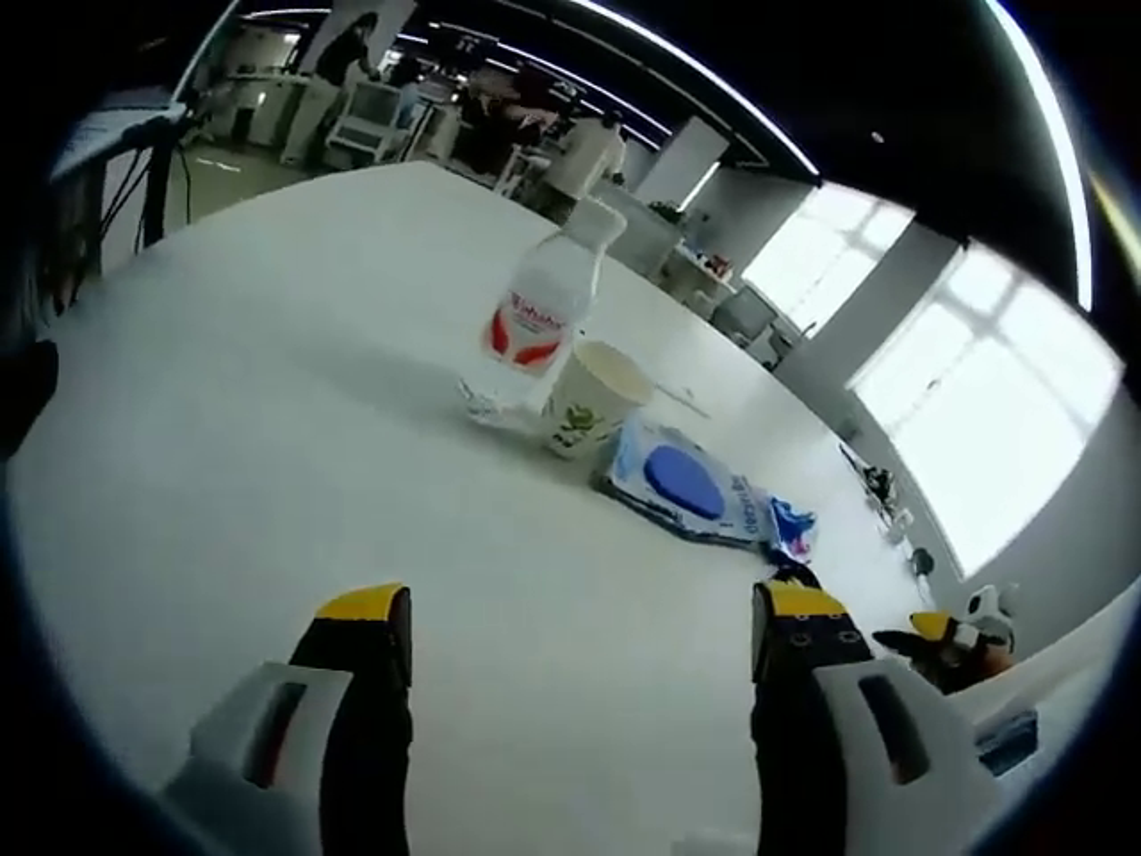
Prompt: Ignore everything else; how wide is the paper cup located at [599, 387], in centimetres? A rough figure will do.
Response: 6

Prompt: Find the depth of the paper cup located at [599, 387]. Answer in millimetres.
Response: 259

